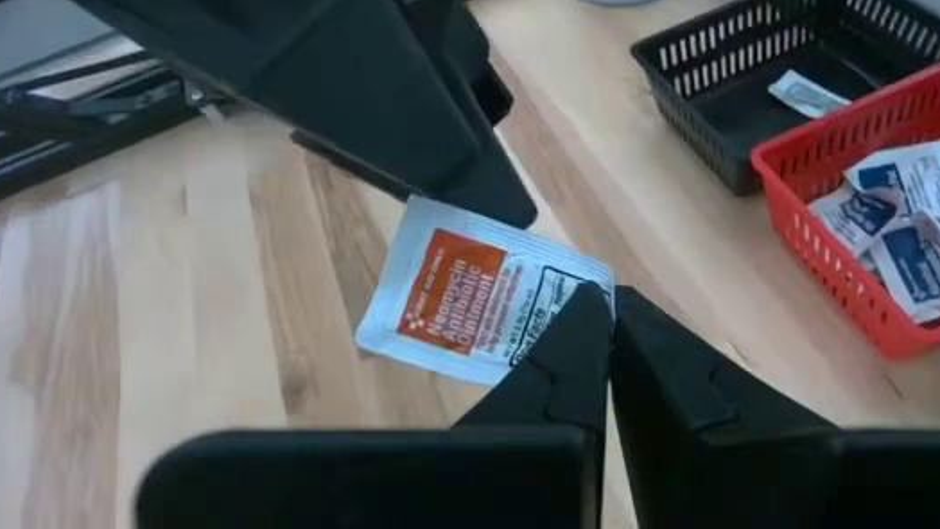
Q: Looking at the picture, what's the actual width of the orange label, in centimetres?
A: 1.4 centimeters
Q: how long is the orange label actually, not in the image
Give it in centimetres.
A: 2.1 centimeters
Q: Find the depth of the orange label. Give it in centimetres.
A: 10.9 centimeters
